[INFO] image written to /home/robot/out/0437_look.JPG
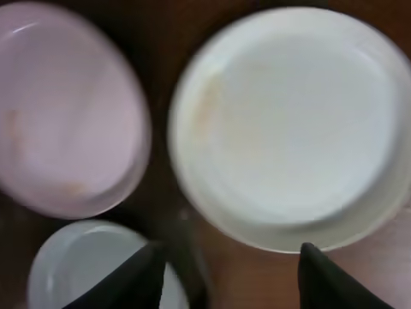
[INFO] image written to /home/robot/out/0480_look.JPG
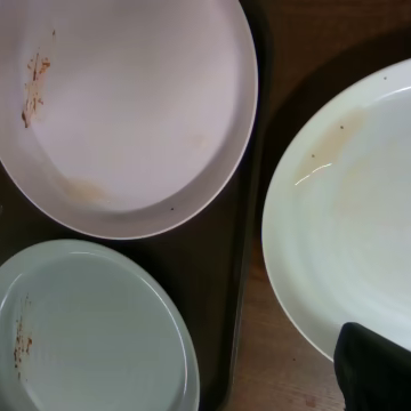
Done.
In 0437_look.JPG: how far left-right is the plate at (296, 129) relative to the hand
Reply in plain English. Something like 2.1 inches right.
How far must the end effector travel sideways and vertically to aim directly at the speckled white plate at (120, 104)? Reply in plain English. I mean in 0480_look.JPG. 1.0 inches left and 1.1 inches up, roughly.
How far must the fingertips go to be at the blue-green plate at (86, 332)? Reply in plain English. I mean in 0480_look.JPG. The gap is 8.6 inches.
